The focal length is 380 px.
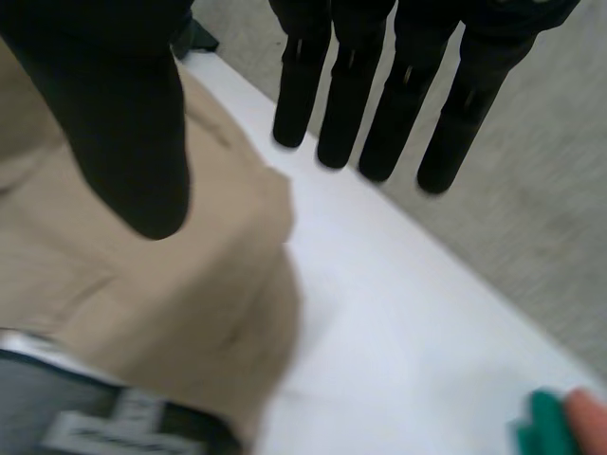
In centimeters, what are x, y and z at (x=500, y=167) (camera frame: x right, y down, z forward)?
(33.2, -9.5, 61.7)

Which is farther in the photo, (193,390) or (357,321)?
(357,321)

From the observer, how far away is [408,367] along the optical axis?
370 mm

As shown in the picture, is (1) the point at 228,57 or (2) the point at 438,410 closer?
(2) the point at 438,410

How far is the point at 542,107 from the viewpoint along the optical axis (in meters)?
0.57

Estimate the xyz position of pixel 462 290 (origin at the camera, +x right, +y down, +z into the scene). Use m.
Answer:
(0.256, 0.105, 0.589)

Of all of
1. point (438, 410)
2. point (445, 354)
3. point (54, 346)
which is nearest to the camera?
point (54, 346)

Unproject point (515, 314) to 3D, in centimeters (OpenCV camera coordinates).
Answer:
(37.5, 15.7, 64.6)

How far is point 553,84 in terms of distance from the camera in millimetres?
557

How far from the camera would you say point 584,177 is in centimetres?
56.6

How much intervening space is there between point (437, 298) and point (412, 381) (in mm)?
189

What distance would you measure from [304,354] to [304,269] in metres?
0.10

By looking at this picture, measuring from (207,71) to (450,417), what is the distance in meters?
0.67

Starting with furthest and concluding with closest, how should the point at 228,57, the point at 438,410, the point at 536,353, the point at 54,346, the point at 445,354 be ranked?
the point at 228,57 > the point at 536,353 > the point at 445,354 > the point at 438,410 > the point at 54,346

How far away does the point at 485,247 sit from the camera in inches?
25.99

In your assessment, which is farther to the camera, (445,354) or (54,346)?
(445,354)

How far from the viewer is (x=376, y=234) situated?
56.2 centimetres

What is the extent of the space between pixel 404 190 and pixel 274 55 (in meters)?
0.38

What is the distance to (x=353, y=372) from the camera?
1.068 ft

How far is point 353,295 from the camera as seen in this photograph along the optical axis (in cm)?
41.0

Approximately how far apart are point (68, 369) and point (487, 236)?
642 mm

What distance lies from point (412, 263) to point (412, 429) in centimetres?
28.1

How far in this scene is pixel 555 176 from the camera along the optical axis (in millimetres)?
585
